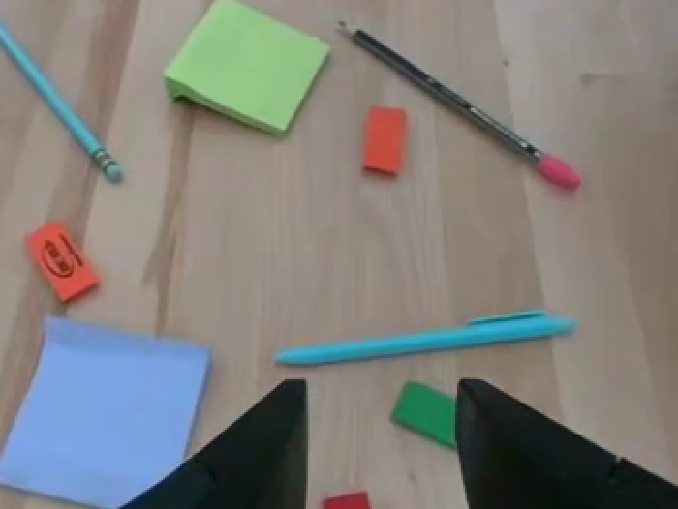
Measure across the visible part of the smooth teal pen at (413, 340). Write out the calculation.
Physical size ≈ 14.5 cm
Edges: (275, 359), (573, 319)
Size in pixels = √((573 - 275)² + (359 - 319)²) = 301 px
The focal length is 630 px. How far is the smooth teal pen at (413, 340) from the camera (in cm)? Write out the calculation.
Depth = focal length × physical size / size in pixels = 630 × 14.5 / 301 = 30.3 cm
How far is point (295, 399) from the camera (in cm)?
9.5
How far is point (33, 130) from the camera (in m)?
0.355
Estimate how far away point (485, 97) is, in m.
0.376
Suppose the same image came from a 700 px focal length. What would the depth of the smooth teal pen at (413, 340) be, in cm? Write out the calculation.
Depth = focal length × physical size / size in pixels = 700 × 14.5 / 301 = 33.7 cm
